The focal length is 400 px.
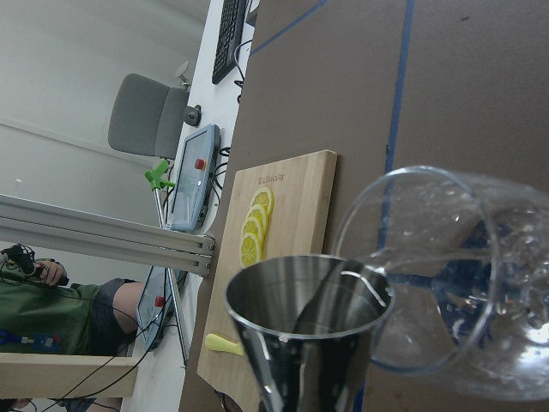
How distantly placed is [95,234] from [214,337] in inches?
9.30

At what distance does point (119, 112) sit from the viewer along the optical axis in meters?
2.170

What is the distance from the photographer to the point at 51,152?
2337mm

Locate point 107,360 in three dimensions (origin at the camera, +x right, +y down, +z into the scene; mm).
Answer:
(-515, 467, 1226)

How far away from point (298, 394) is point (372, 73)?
392 mm

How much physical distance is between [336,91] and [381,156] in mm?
139

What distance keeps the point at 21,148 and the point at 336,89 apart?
2.318 meters

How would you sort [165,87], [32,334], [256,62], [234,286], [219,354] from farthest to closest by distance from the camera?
[165,87] > [32,334] > [256,62] > [219,354] > [234,286]

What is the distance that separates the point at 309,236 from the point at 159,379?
795mm

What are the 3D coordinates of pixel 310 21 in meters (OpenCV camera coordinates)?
(0.056, -0.289, 0.616)

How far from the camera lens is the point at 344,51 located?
521 millimetres

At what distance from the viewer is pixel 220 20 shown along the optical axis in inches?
52.29

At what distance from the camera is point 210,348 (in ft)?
1.939

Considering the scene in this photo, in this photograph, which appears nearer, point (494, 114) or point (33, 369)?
point (494, 114)

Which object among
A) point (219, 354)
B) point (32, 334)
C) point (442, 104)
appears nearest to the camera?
point (442, 104)

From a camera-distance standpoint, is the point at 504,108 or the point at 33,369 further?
the point at 33,369

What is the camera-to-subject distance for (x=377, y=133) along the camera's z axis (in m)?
0.432

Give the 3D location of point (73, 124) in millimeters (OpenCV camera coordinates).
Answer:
(-1219, -509, 2409)

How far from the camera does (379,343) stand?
166mm

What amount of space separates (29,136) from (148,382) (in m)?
1.808

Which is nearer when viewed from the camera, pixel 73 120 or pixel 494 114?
pixel 494 114

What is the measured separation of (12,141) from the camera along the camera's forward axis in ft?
7.334

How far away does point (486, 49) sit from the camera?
0.343m
